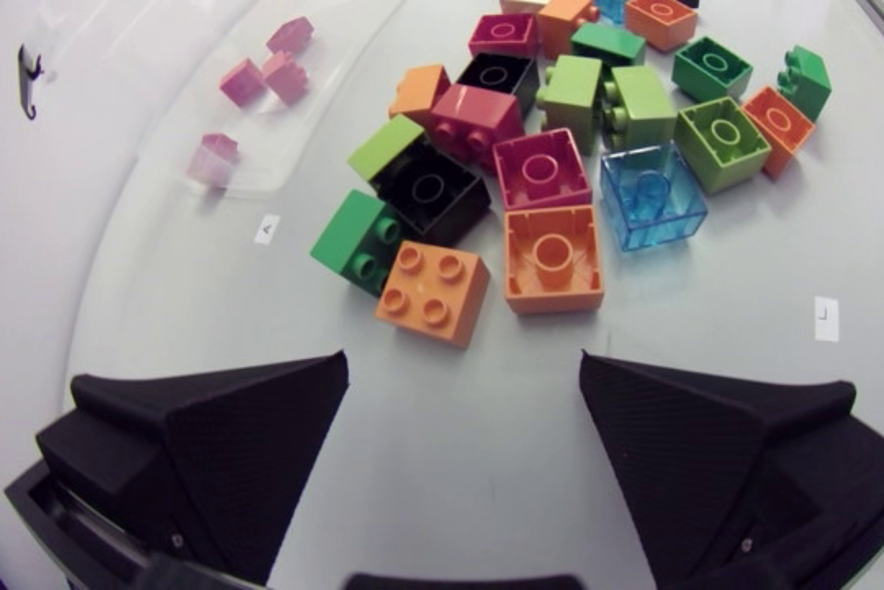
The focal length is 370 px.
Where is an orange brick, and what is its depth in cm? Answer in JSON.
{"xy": [436, 285], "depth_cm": 12.9}
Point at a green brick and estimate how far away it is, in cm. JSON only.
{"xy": [724, 146], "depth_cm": 11.5}
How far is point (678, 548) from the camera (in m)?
0.048
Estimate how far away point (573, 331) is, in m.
0.128
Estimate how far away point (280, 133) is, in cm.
18.7
